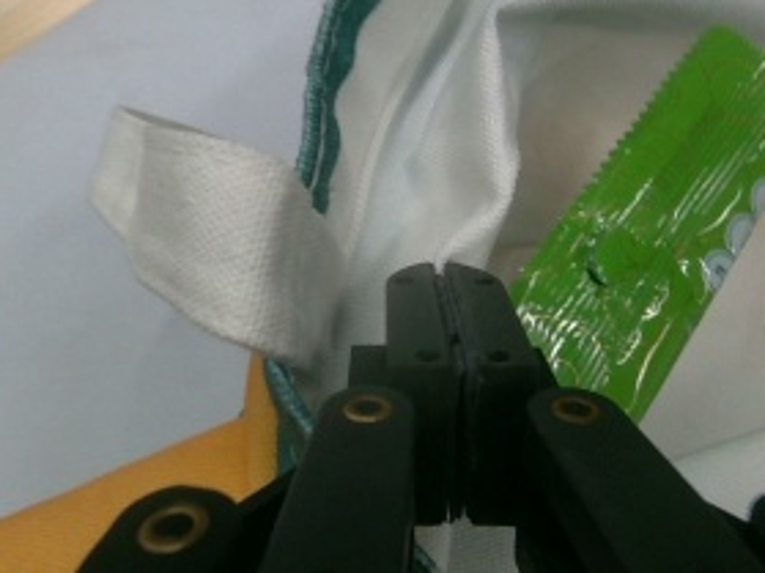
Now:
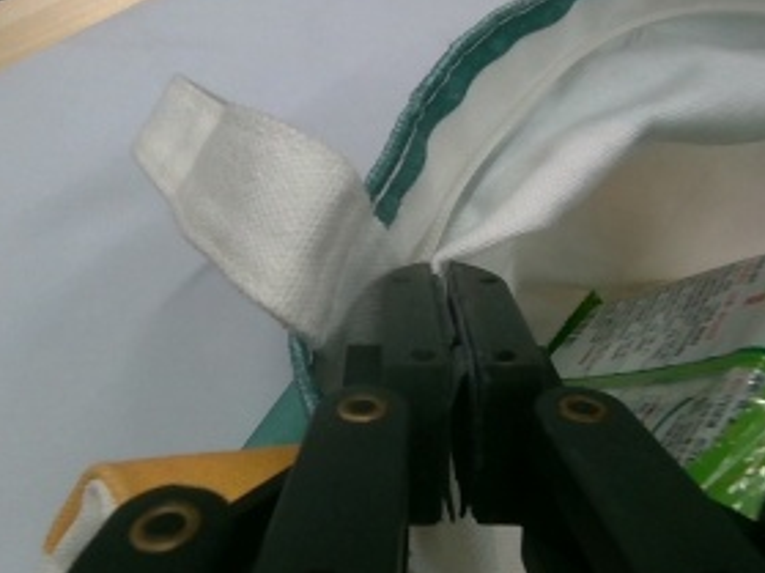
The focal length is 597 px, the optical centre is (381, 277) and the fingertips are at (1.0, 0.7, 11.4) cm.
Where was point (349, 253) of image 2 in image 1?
[300, 256]
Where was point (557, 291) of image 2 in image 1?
[511, 252]
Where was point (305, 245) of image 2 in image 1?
[261, 263]
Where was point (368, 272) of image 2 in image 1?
[319, 270]
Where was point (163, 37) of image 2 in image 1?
[112, 40]
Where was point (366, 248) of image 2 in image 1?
[311, 245]
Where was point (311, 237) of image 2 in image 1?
[264, 253]
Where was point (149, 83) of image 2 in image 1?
[103, 90]
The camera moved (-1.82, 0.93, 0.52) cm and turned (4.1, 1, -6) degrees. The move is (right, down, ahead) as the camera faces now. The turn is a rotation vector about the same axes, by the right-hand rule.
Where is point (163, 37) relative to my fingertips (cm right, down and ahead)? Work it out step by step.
Same point in image 1: (112, 40)
Lens distortion: small
With the camera's turn undone = (112, 40) rotated by (-4.1, -1, 6) degrees = (130, 60)
Shift in x = 130 − 163 = -33 px
Pixels from centre = 130 − 381 = -251 px
Depth = (focal length × move right − pixels from centre × move ahead) / shift = (597 × (-1.82) − (-251) × 0.52) / (-33) = (-1086.54 − (-130.52)) / (-33) = -956.02 / (-33) = 29.0 cm
Right of the camera = (x − centre x) × depth / focal length = (163 − 381) × 29.0 / 597 = -10.6 cm
Down from the camera = (y − centre y) × depth / focal length = (37 − 277) × 29.0 / 597 = -11.7 cm
From the fingertips = (right, down, depth) − fingertips = (-10.6, -11.7, 29.0) − (1.0, 0.7, 11.4) = (-11.6, -12.4, 17.6) cm
Between the fingers? no
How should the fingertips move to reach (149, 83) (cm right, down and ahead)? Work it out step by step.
Same point in image 1: (103, 90)
Lens distortion: small
With the camera's turn undone = (103, 90) rotated by (-4.1, -1, 6) degrees = (115, 107)
Shift in x = 115 − 149 = -34 px
Pixels from centre = 115 − 381 = -266 px
Depth = (focal length × move right − pixels from centre × move ahead) / shift = (597 × (-1.82) − (-266) × 0.52) / (-34) = (-1086.54 − (-138.32)) / (-34) = -948.22 / (-34) = 27.9 cm
Right of the camera ≈ -11.0 cm
Down from the camera ≈ -9.2 cm
From the fingertips = (right, down, depth) − fingertips = (-11.0, -9.2, 27.9) − (1.0, 0.7, 11.4) = (-12.0, -9.9, 16.5) cm
Between the fingers? no
